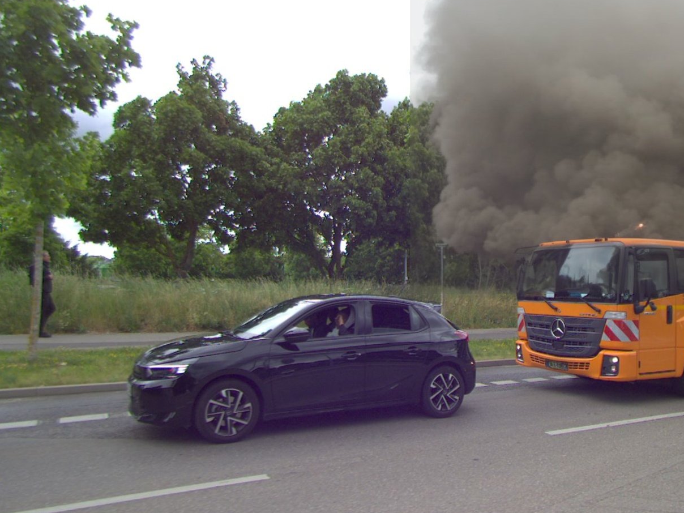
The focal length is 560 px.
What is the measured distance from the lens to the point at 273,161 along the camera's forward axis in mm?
20976

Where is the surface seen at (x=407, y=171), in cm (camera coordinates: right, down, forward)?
(284, -347, 2386)

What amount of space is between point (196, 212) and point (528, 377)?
581 inches

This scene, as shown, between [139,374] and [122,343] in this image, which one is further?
[122,343]

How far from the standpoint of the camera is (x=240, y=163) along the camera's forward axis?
2007cm

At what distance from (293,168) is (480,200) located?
7.91 metres

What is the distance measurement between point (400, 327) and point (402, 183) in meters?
14.5

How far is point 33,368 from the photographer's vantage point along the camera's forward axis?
893 cm

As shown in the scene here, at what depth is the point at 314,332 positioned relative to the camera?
693 cm

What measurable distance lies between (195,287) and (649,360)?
43.0 feet

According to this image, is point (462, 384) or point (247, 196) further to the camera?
point (247, 196)

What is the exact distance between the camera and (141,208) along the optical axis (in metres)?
23.1

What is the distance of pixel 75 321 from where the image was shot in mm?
14204

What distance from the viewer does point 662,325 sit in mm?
7391

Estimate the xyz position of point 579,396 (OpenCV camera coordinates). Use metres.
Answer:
(3.34, 1.88, 7.43)

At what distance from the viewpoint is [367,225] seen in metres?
23.4

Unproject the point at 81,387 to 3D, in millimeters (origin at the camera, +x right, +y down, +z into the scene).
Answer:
(-3621, 1778, 8175)

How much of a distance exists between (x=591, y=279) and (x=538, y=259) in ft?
6.36

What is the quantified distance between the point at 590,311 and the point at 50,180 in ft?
28.1

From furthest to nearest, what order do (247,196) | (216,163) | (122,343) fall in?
(247,196), (216,163), (122,343)

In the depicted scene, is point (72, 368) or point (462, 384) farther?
point (72, 368)

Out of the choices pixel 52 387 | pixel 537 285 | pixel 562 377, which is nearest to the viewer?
pixel 52 387

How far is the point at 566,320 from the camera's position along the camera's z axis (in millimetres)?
7902
